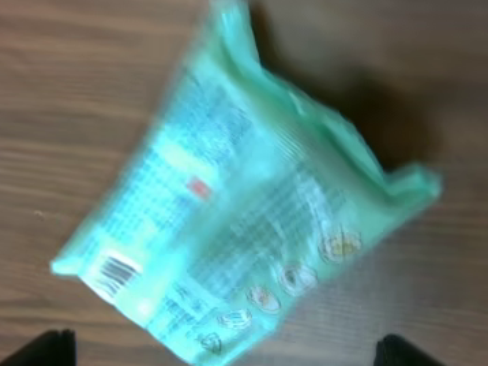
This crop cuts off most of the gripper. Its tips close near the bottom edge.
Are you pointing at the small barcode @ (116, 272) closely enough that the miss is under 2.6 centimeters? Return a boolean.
false
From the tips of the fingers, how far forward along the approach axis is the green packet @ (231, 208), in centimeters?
The green packet @ (231, 208): 4.5 centimeters.
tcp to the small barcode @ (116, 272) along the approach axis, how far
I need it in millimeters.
Around 56 millimeters forward.
